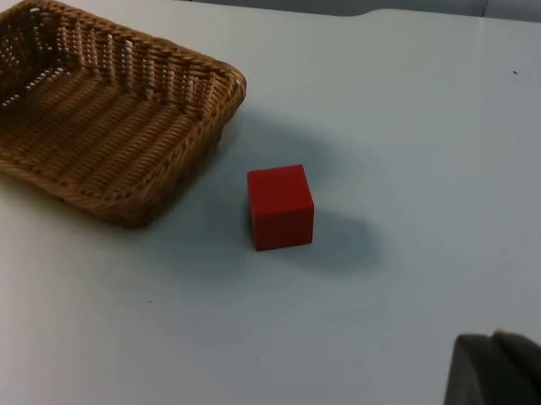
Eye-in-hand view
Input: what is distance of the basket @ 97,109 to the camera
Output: 62.2 centimetres
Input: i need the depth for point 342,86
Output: 65.3 centimetres
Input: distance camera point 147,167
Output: 55.8 centimetres
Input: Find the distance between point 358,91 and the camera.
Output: 64.6 centimetres
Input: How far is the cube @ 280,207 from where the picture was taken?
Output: 45.9 centimetres
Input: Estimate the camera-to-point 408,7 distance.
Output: 77.8 centimetres
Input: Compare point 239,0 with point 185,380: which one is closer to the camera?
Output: point 185,380
